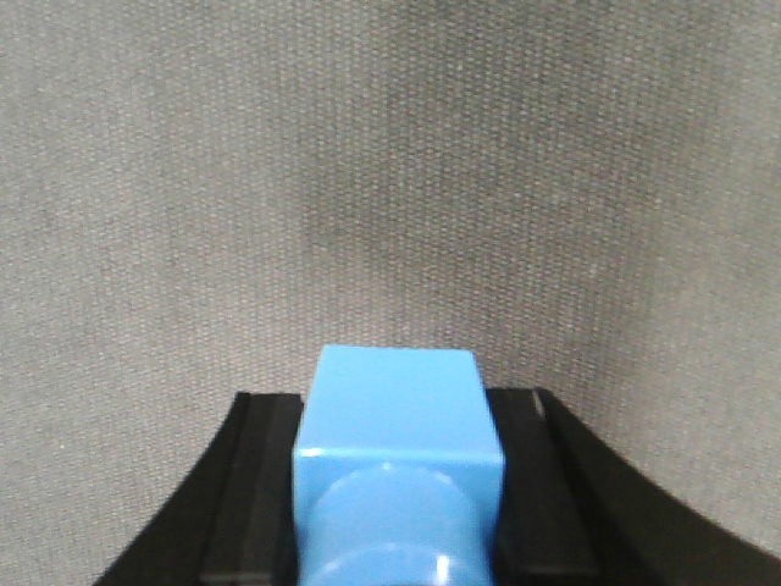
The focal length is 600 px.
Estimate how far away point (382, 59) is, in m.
0.159
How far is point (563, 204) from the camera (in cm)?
16.5
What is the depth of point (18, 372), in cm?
18.8
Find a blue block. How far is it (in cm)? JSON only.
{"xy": [399, 458], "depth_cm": 8.1}
